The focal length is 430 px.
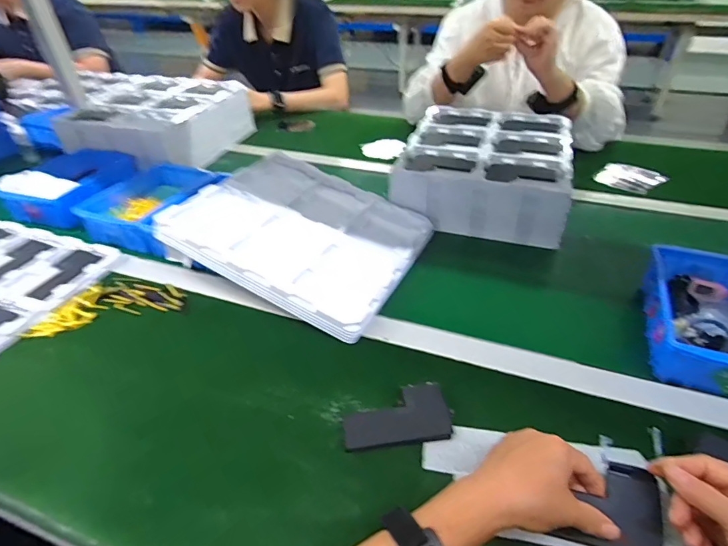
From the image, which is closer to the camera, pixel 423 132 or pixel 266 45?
pixel 423 132

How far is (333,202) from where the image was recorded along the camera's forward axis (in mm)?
718

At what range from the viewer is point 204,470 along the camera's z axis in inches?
16.16

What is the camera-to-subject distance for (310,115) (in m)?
1.180

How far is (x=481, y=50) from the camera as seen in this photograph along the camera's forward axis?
91.5 cm

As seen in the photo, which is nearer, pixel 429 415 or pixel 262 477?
pixel 262 477

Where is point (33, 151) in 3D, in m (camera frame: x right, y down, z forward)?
(-0.823, -0.303, 1.089)

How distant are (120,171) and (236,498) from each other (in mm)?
723

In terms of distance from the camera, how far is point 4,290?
0.625 m

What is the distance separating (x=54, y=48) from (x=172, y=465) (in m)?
1.121

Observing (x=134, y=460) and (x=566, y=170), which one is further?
(x=566, y=170)

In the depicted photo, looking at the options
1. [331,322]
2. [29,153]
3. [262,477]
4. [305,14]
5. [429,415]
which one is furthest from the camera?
[305,14]

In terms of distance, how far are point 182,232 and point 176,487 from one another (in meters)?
0.321

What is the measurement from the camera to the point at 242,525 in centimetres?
37.3

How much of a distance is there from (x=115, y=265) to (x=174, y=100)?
51.4 cm

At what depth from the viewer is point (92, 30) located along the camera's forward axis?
1531 millimetres

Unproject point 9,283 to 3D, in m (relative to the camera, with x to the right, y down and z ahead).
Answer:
(-0.520, 0.015, 0.642)

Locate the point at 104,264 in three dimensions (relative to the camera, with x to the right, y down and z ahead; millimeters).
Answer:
(-403, -13, 675)

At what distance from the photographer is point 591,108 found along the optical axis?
1021 millimetres

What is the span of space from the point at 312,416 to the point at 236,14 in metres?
1.314

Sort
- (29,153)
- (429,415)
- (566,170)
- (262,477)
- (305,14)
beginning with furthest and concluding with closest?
(305,14), (29,153), (566,170), (429,415), (262,477)

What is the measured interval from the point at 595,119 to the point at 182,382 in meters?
1.077

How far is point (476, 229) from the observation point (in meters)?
0.735
